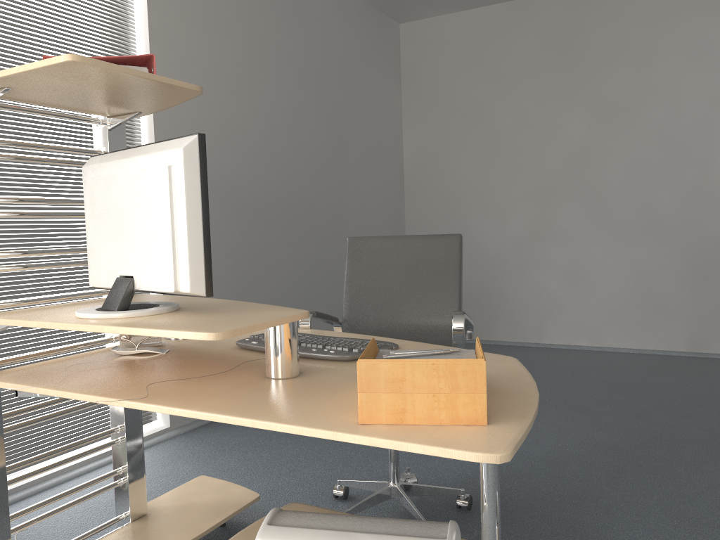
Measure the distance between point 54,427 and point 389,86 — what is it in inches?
160

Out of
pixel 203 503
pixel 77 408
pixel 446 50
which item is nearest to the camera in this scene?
pixel 77 408

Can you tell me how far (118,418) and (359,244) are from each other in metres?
1.14

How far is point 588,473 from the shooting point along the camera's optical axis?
267 centimetres

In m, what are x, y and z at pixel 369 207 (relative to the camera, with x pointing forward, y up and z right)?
(5.35, 0.54, 0.08)

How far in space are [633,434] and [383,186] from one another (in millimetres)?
3126

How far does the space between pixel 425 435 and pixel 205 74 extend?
307 centimetres

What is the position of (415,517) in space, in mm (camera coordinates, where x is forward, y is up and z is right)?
(2175, -862, 195)

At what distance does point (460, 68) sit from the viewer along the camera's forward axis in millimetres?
5618

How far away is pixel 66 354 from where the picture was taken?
2889 millimetres

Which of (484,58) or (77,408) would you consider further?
(484,58)

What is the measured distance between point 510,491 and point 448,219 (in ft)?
11.6

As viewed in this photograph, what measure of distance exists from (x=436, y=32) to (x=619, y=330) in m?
3.08

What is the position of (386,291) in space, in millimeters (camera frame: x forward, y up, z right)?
(2519, -87, 107)

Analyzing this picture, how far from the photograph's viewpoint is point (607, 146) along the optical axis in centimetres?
508

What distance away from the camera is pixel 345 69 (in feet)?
16.4

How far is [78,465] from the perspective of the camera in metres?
2.86

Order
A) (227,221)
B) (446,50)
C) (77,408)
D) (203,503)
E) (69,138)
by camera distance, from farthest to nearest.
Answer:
(446,50)
(227,221)
(69,138)
(203,503)
(77,408)

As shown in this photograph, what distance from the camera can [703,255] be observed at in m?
4.80

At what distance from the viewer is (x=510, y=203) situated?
216 inches

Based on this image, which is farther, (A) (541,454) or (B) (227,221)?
(B) (227,221)

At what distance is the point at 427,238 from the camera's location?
8.32 feet

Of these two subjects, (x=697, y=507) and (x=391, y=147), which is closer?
(x=697, y=507)
